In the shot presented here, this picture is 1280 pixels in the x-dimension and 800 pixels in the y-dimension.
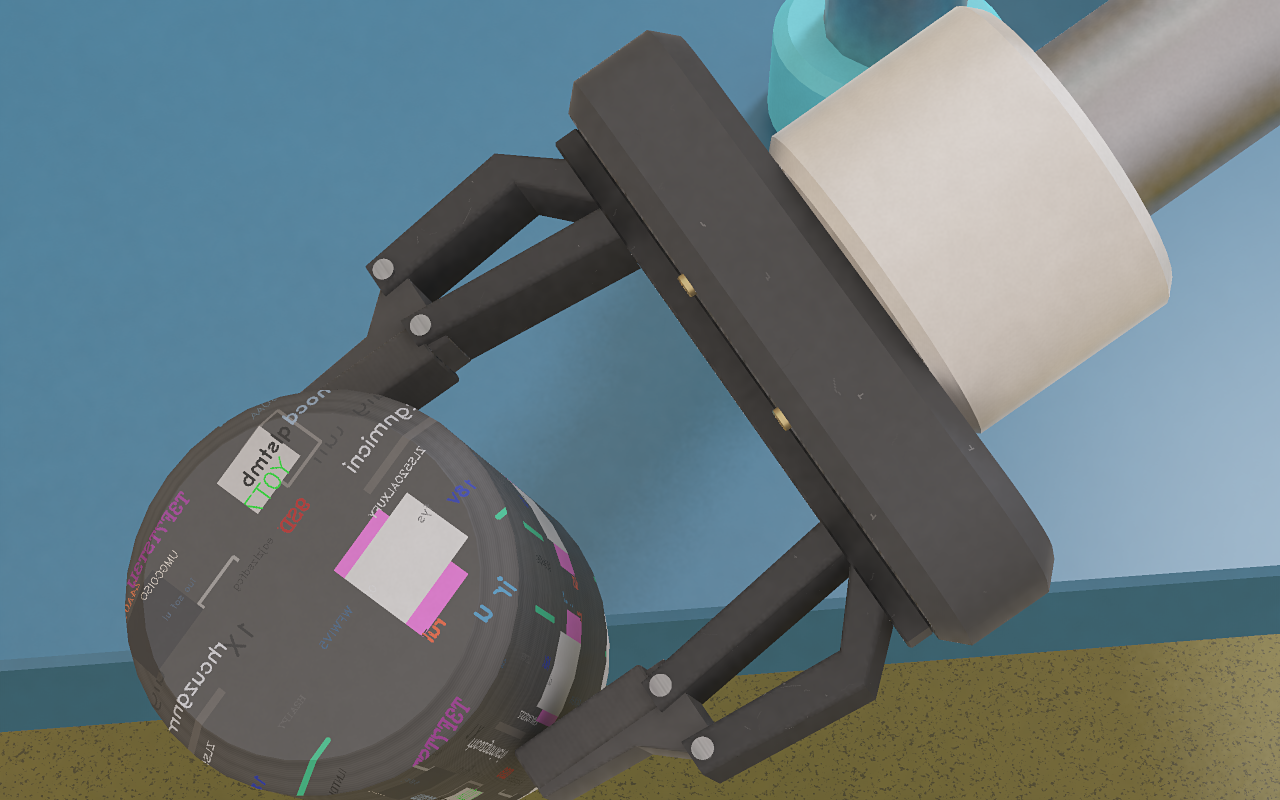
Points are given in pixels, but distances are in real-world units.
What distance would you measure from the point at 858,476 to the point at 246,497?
0.383 ft

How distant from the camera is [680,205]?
1.658 feet

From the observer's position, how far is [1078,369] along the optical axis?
70.9 centimetres

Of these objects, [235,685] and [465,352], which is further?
[465,352]

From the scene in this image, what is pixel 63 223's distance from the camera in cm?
73.9

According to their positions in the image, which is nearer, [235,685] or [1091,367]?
[235,685]

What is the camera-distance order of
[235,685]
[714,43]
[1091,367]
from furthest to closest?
[714,43], [1091,367], [235,685]

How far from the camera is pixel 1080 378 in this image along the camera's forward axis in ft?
2.32

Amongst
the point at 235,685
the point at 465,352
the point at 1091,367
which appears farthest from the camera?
the point at 1091,367

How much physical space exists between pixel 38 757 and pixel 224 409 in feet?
2.85

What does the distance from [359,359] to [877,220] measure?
0.12 meters

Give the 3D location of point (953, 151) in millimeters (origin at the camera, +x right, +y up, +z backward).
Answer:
(60, 48, -486)

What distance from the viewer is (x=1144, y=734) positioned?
1530 millimetres

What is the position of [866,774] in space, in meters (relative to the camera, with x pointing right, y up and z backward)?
(0.135, -0.223, -1.505)

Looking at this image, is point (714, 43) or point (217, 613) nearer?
point (217, 613)

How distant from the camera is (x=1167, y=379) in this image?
0.71 m

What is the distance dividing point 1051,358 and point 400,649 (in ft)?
0.46

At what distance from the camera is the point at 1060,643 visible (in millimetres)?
673

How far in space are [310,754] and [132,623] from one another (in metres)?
0.05

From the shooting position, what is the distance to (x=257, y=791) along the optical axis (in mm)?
1485

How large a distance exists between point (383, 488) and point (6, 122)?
34.4 centimetres

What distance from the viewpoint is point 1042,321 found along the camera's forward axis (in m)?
0.49

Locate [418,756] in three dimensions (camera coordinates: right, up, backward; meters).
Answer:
(-0.041, -0.066, -0.466)
